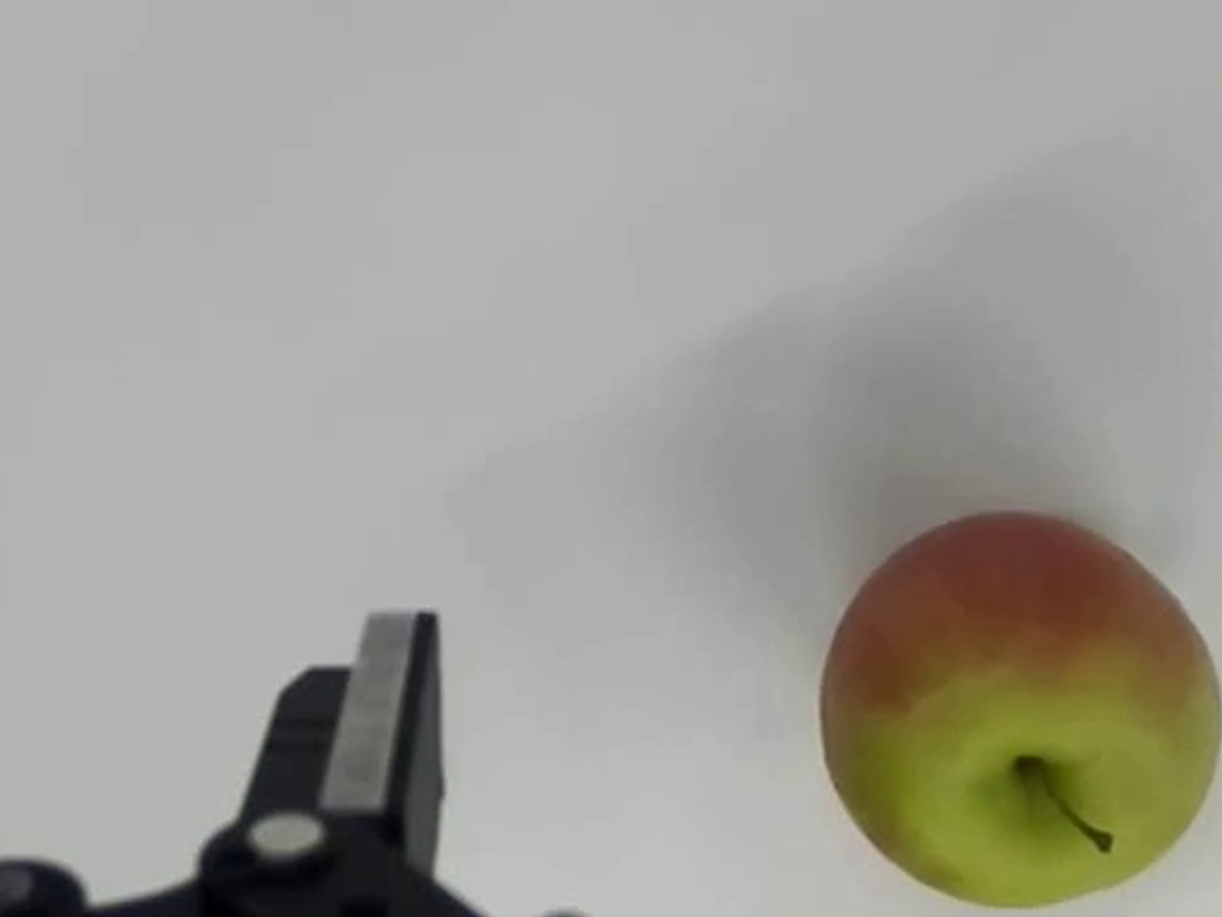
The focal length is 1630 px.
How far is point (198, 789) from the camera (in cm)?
36.1
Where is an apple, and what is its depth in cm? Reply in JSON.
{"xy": [1018, 670], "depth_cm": 26.0}
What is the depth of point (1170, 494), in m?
0.308
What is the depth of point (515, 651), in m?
0.338
